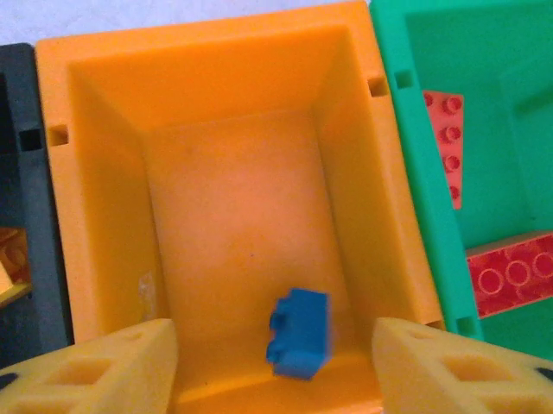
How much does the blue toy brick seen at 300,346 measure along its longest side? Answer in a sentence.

The estimated length of the blue toy brick seen at 300,346 is 4.2 centimetres.

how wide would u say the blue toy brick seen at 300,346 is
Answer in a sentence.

A grasp on the blue toy brick seen at 300,346 requires a jaw opening of about 2.7 centimetres.

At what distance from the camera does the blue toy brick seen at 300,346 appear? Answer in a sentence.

The camera is separated from the blue toy brick seen at 300,346 by 14.8 centimetres.

